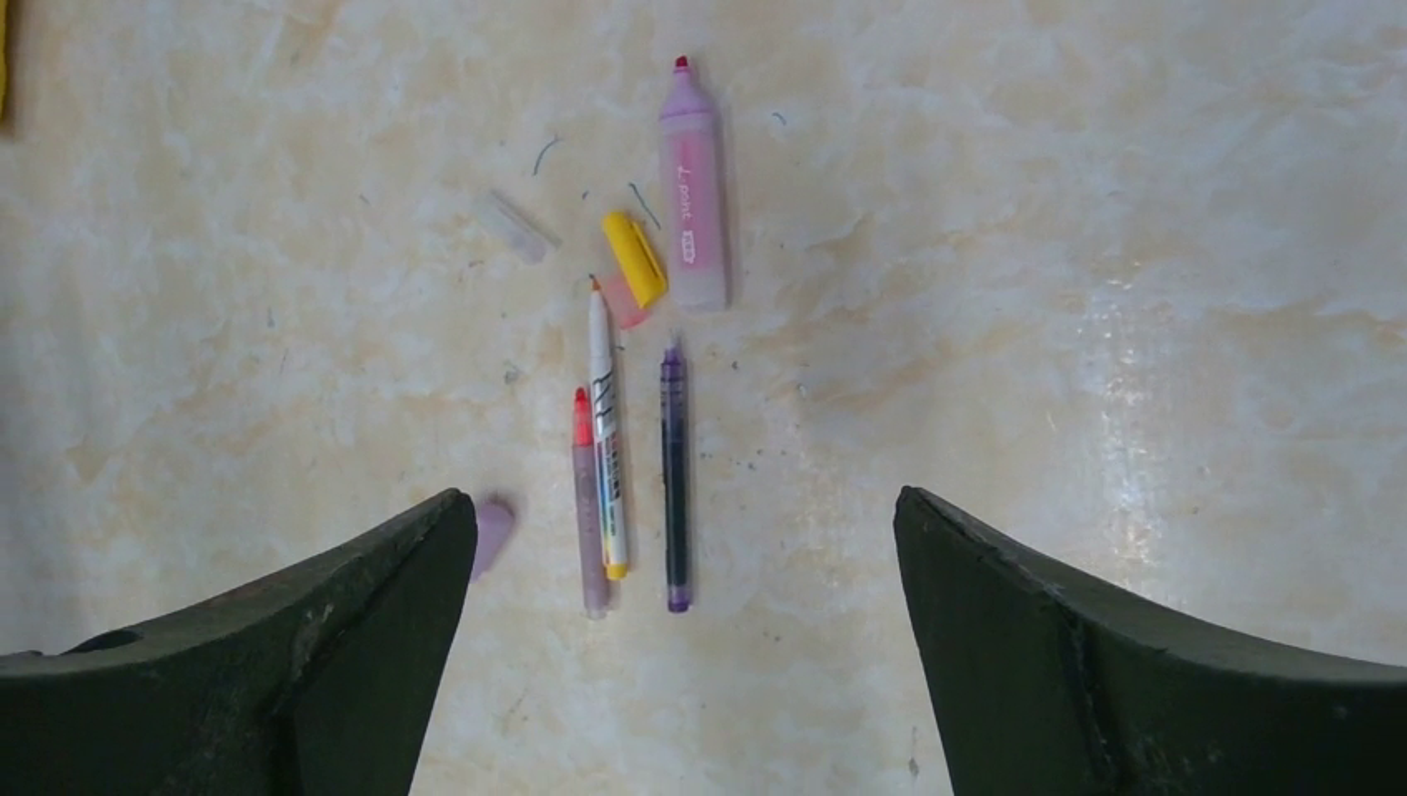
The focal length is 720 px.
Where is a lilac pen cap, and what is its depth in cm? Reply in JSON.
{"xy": [495, 518], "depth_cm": 35.0}
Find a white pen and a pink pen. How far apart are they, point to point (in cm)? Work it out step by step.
White pen: pixel (603, 357), depth ≈ 31.4 cm
Pink pen: pixel (686, 115), depth ≈ 28.4 cm
Gap across the image ≈ 10.1 cm
Depth gap = 31.4 − 28.4 = 3.0 cm
Distance = √(gap across the image² + depth gap²) = √(10.1² + 3.0²) = 10.5 cm
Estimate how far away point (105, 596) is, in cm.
46.0
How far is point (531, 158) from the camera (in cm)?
32.1
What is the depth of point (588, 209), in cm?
31.5
